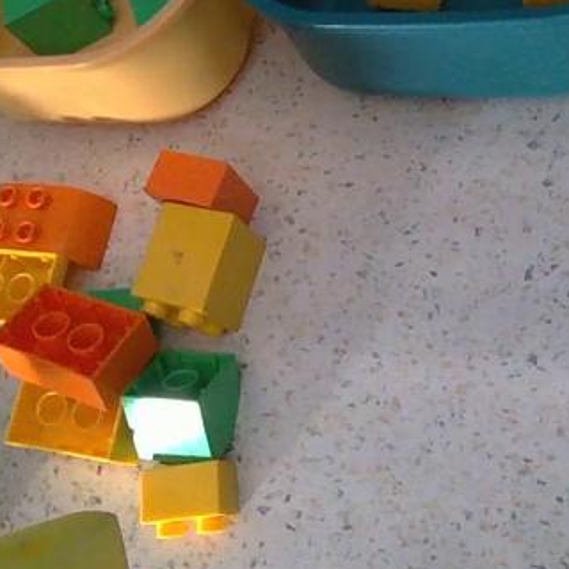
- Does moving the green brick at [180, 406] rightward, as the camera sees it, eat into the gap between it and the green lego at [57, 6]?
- no
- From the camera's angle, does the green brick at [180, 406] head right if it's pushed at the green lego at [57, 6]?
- no
